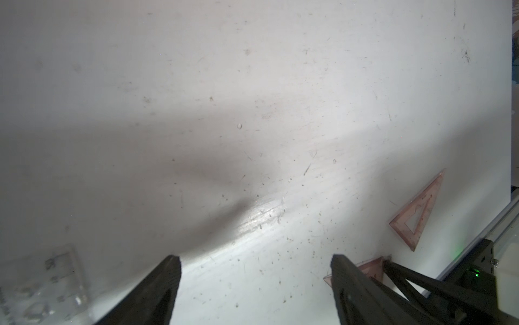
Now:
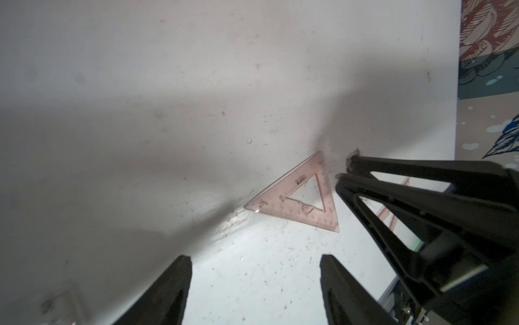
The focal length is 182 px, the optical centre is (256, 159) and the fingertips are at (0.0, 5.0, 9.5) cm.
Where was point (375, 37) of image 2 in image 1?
[390, 15]
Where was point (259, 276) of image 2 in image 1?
[253, 264]
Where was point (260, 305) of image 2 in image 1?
[255, 295]
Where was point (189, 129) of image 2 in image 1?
[177, 113]
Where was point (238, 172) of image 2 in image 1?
[229, 157]
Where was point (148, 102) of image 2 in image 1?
[137, 88]
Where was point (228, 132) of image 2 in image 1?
[217, 116]
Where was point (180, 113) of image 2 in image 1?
[168, 98]
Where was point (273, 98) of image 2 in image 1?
[265, 83]
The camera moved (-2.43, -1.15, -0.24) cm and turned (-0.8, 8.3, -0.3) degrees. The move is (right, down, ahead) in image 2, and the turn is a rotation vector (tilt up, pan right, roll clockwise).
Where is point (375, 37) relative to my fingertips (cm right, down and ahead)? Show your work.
Same point in image 1: (390, 15)
Lens distortion: small
Corrected for the turn = (390, 15) rotated by (0.8, -8.3, 0.3) degrees = (355, 24)
Parallax in x = 355 − 375 = -20 px
Pixels from centre = 355 − 256 = 99 px
Depth = (focal length × move right − pixels from centre × move ahead) / parallax = (182 × (-2.43) − 99 × (-0.24)) / (-20) = (-442.26 − (-23.76)) / (-20) = -418.5 / (-20) = 20.9 cm
Right of the camera ≈ 13.7 cm
Down from the camera ≈ -13.1 cm
From the fingertips = (right, down, depth) − fingertips = (13.7, -13.1, 20.9) − (0.0, 5.0, 9.5) = (13.7, -18.1, 11.4) cm
Between the fingers? no
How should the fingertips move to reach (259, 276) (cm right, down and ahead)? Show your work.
Same point in image 1: (253, 264)
Lens distortion: small
Corrected for the turn = (253, 264) rotated by (0.8, -8.3, 0.3) degrees = (226, 262)
Parallax in x = 226 − 259 = -33 px
Pixels from centre = 226 − 256 = -30 px
Depth = (focal length × move right − pixels from centre × move ahead) / parallax = (182 × (-2.43) − (-30) × (-0.24)) / (-33) = (-442.26 − 7.2) / (-33) = -449.46 / (-33) = 13.6 cm
Right of the camera ≈ 0.2 cm
Down from the camera ≈ 8.2 cm
From the fingertips = (right, down, depth) − fingertips = (0.2, 8.2, 13.6) − (0.0, 5.0, 9.5) = (0.2, 3.2, 4.1) cm
Between the fingers? no
